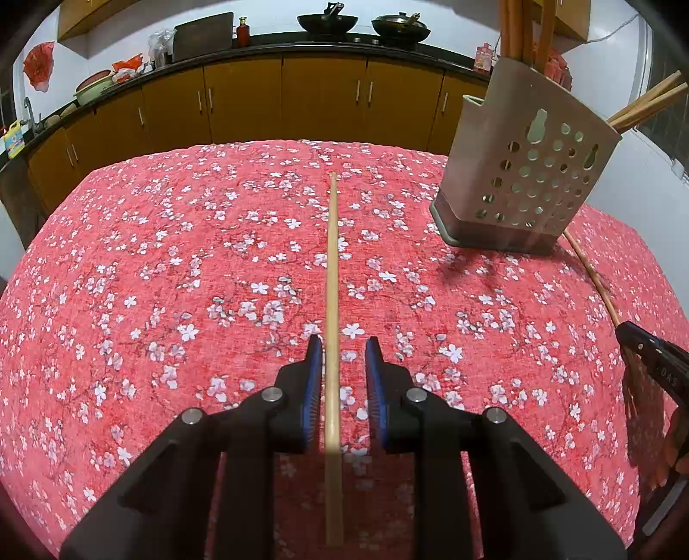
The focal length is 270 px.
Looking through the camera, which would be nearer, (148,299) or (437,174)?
(148,299)

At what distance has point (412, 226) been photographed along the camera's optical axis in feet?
0.654

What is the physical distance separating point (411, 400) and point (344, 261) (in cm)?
11.0

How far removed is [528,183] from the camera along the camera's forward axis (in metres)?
0.144

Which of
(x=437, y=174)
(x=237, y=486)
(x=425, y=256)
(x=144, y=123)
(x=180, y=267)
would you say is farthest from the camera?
(x=144, y=123)

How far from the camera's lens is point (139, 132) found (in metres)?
0.941

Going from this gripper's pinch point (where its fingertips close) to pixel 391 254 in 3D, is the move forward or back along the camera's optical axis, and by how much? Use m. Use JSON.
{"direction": "forward", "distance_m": 0.046}

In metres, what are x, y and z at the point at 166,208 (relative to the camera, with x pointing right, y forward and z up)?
(-0.160, 0.195, 0.066)

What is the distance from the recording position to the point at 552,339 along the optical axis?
14.1cm

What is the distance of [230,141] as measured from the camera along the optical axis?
1126 mm

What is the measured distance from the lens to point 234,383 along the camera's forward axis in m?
0.113

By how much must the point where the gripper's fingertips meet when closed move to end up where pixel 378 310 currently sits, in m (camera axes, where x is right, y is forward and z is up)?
(0.020, 0.017, 0.018)

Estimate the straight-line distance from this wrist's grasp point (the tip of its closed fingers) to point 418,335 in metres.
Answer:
0.042

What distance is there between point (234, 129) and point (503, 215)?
4.350 feet

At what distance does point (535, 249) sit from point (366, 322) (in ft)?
0.585

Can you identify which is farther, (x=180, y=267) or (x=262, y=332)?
(x=180, y=267)

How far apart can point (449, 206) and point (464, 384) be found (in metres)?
0.129

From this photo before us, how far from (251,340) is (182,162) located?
0.847ft

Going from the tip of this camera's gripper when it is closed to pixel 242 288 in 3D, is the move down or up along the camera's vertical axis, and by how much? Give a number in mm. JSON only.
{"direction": "up", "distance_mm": 30}

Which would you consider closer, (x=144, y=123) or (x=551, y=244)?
(x=551, y=244)

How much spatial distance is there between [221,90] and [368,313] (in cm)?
131.6

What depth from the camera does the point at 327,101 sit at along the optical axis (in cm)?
102.9

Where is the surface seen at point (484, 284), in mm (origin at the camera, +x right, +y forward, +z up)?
(99, 167, -2)

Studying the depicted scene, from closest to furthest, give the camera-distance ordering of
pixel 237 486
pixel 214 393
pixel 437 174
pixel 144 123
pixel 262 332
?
pixel 237 486 → pixel 214 393 → pixel 262 332 → pixel 437 174 → pixel 144 123

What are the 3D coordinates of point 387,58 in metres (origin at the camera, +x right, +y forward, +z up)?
(0.199, 0.864, 1.000)

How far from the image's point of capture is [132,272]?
0.483 feet

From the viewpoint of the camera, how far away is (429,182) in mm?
248
